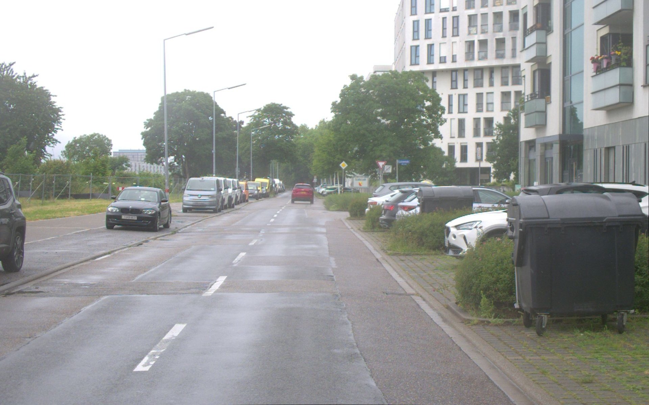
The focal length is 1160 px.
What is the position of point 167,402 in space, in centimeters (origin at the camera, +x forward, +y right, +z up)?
(840, -112, -147)

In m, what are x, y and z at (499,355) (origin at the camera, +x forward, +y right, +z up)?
(11.44, 1.75, -1.55)

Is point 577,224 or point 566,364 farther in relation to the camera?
point 577,224

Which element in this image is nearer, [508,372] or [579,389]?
[579,389]

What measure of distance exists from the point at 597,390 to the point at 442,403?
1.49 m

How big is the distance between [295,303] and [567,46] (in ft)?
105

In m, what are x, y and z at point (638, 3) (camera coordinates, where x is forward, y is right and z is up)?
(34.47, 9.40, 5.76)

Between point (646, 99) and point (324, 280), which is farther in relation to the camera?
point (646, 99)

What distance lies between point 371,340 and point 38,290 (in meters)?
7.41

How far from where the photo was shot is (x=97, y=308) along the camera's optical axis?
49.5ft

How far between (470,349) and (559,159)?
3652 centimetres

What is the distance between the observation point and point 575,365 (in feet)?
35.2

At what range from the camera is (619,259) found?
467 inches

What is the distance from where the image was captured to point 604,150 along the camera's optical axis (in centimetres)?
3949

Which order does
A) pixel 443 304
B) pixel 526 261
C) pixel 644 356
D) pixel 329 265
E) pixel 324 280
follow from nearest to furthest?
pixel 644 356 → pixel 526 261 → pixel 443 304 → pixel 324 280 → pixel 329 265

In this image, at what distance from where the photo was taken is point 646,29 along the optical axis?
3439 centimetres

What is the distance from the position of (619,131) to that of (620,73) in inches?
73.9

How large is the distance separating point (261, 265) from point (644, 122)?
16.1 meters

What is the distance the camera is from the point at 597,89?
1589 inches

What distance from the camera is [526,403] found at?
8.93 meters

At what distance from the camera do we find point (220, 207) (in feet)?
204

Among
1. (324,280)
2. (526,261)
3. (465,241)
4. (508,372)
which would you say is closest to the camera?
(508,372)

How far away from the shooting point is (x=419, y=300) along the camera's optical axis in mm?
17635
